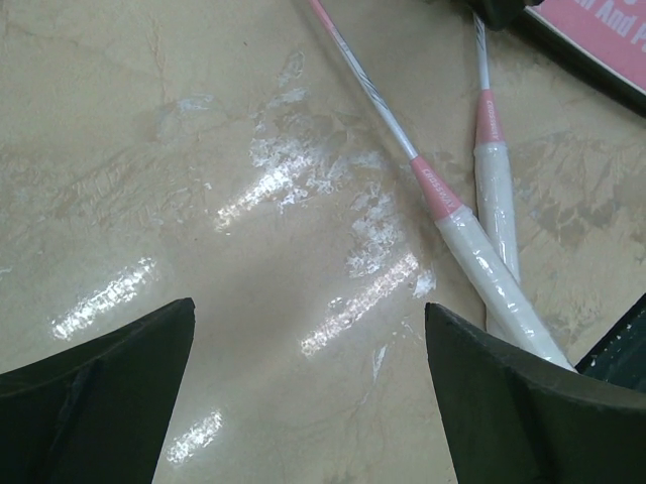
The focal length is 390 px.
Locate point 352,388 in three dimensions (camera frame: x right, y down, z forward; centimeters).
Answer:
(1.7, 10.4, 28.5)

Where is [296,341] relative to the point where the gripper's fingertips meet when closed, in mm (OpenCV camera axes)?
(-15, 43, 129)

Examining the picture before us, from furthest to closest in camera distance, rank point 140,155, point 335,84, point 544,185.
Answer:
1. point 544,185
2. point 335,84
3. point 140,155

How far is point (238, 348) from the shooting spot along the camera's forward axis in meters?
0.269

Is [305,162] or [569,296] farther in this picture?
[569,296]

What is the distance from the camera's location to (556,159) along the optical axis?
0.330 metres

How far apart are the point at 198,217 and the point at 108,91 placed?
3.99 inches

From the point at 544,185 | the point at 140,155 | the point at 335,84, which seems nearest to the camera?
the point at 140,155

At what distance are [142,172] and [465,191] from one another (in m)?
0.237

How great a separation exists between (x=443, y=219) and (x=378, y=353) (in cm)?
10.8

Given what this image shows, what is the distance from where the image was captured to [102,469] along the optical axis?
0.088 metres

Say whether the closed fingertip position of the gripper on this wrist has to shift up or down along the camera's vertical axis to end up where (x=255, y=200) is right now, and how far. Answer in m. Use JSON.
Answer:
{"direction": "up", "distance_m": 0.056}

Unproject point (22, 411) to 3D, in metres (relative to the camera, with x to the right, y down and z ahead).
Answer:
(-0.051, 0.028, 0.065)

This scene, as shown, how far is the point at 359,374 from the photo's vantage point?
0.939 feet

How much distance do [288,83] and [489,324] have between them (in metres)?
0.232

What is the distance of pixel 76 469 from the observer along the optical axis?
0.260ft

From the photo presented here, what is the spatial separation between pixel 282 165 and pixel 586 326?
28.6cm

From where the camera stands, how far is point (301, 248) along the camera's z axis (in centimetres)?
28.1

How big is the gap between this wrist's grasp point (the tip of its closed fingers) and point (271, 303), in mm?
132

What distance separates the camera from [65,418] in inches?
2.98

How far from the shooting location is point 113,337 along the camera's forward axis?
0.338ft

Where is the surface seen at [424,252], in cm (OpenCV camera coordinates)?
(7.3, 0.6, 30.1)

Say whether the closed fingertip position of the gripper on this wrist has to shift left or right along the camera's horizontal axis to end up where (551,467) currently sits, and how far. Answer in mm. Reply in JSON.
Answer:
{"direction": "right", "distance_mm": 45}

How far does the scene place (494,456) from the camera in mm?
87

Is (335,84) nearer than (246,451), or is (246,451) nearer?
(246,451)

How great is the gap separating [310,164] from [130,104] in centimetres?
12.7

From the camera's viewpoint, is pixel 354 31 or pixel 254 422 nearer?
pixel 254 422
